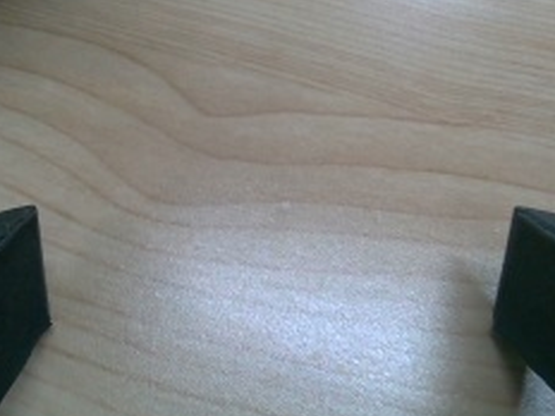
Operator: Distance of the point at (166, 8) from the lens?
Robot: Looks like 13.4 centimetres.
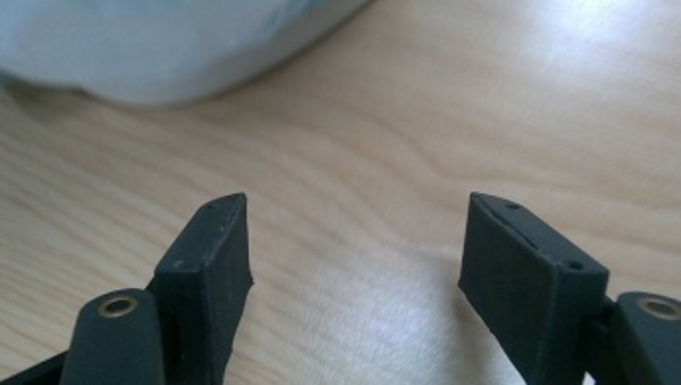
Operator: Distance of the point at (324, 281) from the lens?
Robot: Looks like 11.6 centimetres.
